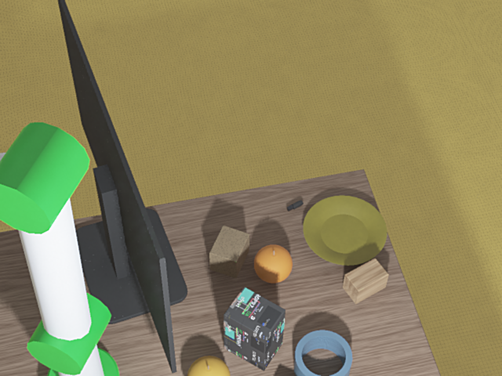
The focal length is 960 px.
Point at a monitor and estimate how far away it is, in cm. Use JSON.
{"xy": [121, 218], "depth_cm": 163.1}
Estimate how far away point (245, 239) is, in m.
1.773
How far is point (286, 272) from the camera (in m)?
1.752
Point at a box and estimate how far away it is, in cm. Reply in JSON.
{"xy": [253, 328], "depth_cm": 159.1}
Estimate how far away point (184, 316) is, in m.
1.744
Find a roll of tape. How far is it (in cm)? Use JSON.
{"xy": [325, 343], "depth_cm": 169.2}
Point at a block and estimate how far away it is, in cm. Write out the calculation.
Location: (365, 280)
Edge pixels: (346, 291), (385, 269)
Size in the image = √((385 - 346)² + (291 - 269)²) = 45 px
Actual size ≈ 8.2 cm
Depth = focal length · actual size / size in the image = 960 · 8.2 / 45 = 174.9 cm
